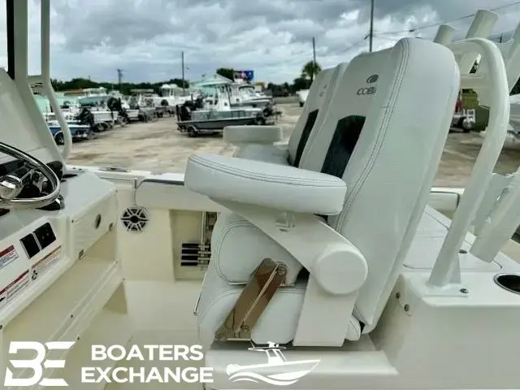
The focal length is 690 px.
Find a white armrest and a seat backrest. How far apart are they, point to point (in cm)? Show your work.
White armrest: at (264, 184), depth ≈ 158.8 cm
Seat backrest: at (387, 155), depth ≈ 167.8 cm
Difference across the image ≈ 30.9 cm
Depth difference = 167.8 - 158.8 = 9.0 cm
Distance = sqrt(difference across the image^2 + depth difference^2) = sqrt(30.9^2 + 9.0^2) = 32.2 cm
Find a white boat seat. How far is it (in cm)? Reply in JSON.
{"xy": [353, 231], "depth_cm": 171.5}
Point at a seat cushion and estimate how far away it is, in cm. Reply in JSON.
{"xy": [266, 322], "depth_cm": 177.8}
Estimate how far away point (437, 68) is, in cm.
166.7
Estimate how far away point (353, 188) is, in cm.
170.8
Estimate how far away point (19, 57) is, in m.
2.46
